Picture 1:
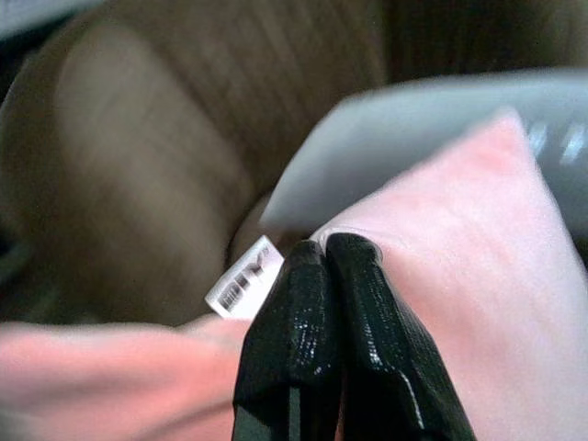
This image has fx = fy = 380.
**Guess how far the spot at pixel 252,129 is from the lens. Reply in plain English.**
Somewhere near 62.3 centimetres.

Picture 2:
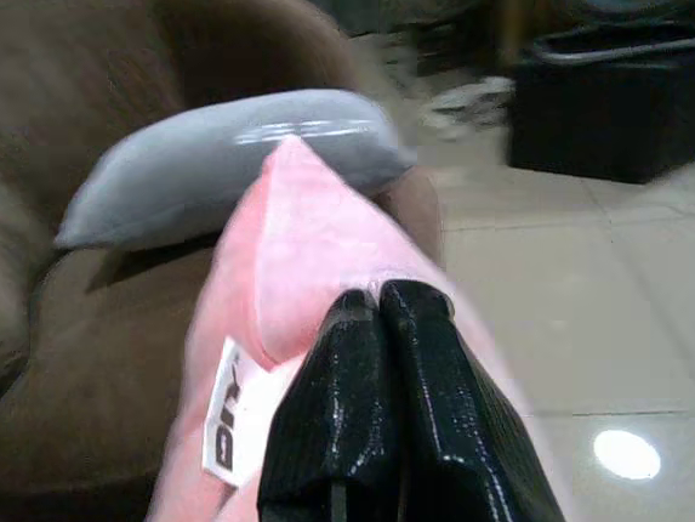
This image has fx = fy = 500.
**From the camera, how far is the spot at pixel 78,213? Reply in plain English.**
Looks like 55.4 centimetres.

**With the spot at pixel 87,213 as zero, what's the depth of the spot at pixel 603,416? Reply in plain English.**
It's 26.8 centimetres deeper.

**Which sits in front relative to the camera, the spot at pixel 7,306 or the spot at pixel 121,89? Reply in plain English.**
The nearer one is the spot at pixel 7,306.

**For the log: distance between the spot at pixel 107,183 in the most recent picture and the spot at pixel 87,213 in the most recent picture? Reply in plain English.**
They're about 4.0 centimetres apart.

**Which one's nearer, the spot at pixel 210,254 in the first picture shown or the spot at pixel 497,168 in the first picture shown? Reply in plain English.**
The spot at pixel 497,168 in the first picture shown is in front.

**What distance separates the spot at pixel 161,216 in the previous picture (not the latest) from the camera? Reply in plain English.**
Roughly 43.2 centimetres from the viewpoint.

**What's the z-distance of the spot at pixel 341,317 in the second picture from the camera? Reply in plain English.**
8.0 centimetres.

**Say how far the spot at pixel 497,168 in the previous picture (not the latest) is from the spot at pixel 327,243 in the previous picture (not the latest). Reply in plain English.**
About 14.6 centimetres apart.

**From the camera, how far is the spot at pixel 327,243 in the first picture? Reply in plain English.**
Approximately 9.1 centimetres.

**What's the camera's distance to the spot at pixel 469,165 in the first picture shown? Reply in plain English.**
It's roughly 19.4 centimetres from the lens.

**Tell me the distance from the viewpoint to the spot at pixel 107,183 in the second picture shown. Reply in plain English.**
That's 55.6 centimetres.

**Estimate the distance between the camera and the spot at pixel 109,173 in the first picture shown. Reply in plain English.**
Roughly 40.5 centimetres from the viewpoint.

